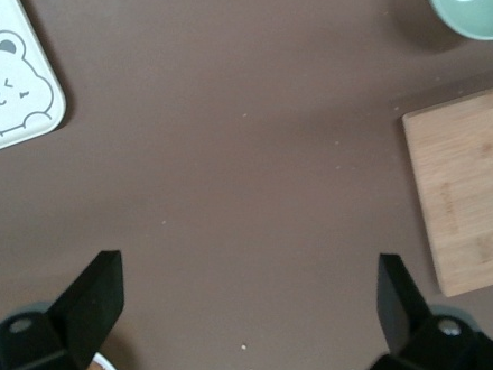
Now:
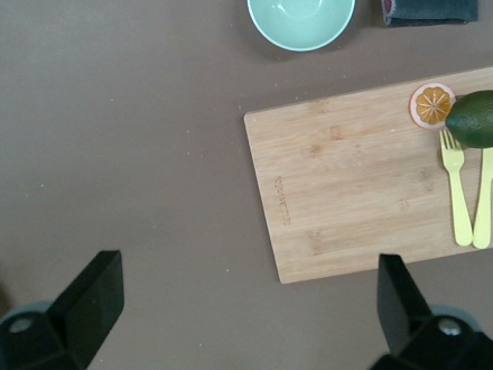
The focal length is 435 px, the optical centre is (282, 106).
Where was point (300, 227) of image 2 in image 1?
[468, 234]
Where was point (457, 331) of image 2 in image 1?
on the gripper
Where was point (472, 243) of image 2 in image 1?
out of view
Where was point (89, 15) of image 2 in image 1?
[212, 15]
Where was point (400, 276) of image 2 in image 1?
on the gripper
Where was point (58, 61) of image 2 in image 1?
[177, 74]
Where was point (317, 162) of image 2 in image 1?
[488, 162]
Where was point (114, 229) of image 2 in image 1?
[253, 261]
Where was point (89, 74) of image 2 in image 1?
[215, 87]
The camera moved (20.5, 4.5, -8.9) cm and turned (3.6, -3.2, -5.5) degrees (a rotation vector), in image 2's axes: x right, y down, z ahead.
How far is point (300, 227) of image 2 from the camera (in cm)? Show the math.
Same point in image 1: (468, 234)
Lens distortion: small
With the camera's turn undone = (468, 234) rotated by (-3.6, 3.2, 5.5) degrees = (487, 287)
Shift in x = 487 - 300 = 187 px
Pixels from centre = 487 - 282 = 205 px
Depth = (focal length * move right - pixels from centre * move ahead) / shift = (435 * 20.5 - 205 * (-8.9)) / 187 = (8917.5 - (-1824.5)) / 187 = 10742 / 187 = 57.4 cm
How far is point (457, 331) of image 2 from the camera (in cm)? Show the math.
Same point in image 1: it moves with the camera, so can't triangulate
Estimated depth: about 10.2 cm
